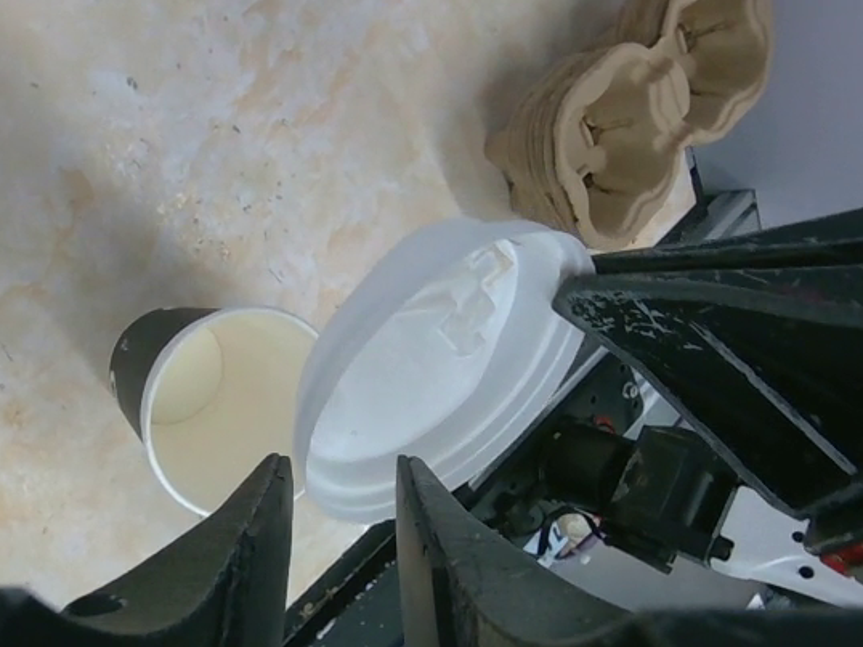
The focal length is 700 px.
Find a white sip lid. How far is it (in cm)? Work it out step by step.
Position in the image: (441, 355)
Opposite edges: (318, 503), (551, 230)
Size in pixels = √((551 - 318)² + (503 - 230)²) = 359 px
Physical size ≈ 8.9 cm
Distance from the camera = focal length × physical size / size in pixels = 700 × 8.9 / 359 = 17.4 cm
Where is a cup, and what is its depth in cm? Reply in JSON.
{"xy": [204, 363], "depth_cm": 38.1}
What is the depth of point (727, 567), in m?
0.401
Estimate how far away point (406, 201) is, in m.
0.432
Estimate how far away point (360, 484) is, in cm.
18.9
